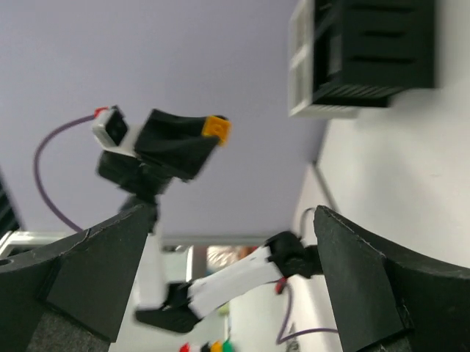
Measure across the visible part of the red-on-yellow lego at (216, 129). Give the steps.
Real size ~ 3.6 cm
Edge pixels: (204, 124), (228, 134)
Size in the image = sqrt((228 - 204)**2 + (134 - 124)**2) = 26 px
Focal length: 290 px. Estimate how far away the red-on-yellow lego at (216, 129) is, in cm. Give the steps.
Depth = focal length * real size / size in the image = 290 * 3.6 / 26 = 40.2 cm
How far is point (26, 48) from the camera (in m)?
0.59
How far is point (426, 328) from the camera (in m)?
0.06
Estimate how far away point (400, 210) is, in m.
0.42
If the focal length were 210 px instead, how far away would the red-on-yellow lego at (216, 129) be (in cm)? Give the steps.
Depth = focal length * real size / size in the image = 210 * 3.6 / 26 = 29.1 cm
